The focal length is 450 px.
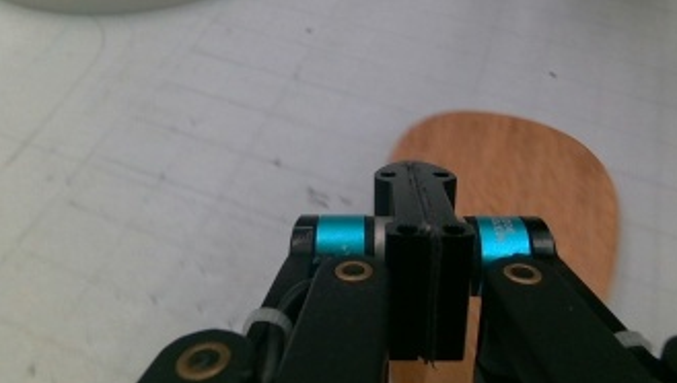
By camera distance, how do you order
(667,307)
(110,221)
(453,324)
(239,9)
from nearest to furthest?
(453,324)
(667,307)
(110,221)
(239,9)

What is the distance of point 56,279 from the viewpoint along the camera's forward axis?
0.480ft

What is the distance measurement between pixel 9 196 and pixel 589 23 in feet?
0.791

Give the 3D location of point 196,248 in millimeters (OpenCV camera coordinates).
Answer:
(-46, 18, 149)

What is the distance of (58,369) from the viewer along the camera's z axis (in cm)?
13.3

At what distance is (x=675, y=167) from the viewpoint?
153 mm

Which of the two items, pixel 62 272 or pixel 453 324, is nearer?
pixel 453 324

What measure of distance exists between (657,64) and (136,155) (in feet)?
0.697

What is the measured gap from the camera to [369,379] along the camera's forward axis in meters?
0.047

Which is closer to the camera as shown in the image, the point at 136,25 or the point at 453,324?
the point at 453,324

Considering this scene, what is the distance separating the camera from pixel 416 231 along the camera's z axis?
0.070 m

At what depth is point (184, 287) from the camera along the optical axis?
0.468ft

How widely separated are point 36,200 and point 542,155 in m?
0.179

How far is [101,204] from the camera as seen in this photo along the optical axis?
6.24 inches

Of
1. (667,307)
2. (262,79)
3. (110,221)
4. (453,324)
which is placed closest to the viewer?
(453,324)

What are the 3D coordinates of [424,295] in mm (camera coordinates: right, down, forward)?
(14, 17, 71)

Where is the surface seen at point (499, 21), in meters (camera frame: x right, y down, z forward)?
(0.072, -0.076, 0.194)

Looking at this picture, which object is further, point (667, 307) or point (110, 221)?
point (110, 221)

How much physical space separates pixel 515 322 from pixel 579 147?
12.6cm

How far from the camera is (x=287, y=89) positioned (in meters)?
0.180

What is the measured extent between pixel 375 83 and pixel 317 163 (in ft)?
0.144

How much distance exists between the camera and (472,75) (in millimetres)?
179

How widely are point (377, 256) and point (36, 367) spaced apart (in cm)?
11.8
